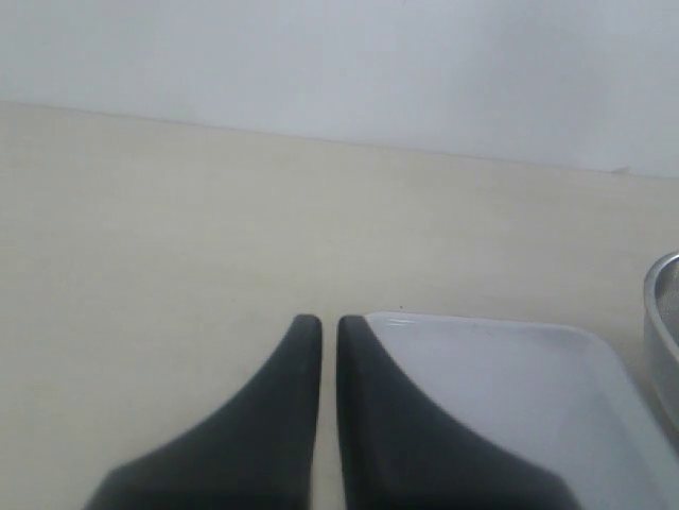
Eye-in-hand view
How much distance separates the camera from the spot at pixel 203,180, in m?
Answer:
Its depth is about 0.582 m.
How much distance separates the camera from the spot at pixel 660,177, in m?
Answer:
Its depth is about 0.705 m.
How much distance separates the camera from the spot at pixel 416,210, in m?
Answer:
Its depth is about 0.569 m.
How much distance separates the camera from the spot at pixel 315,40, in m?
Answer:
Its depth is about 0.638 m.
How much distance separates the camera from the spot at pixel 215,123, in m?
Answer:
Its depth is about 0.713 m.
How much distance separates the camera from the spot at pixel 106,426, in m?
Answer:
Its depth is about 0.311 m.
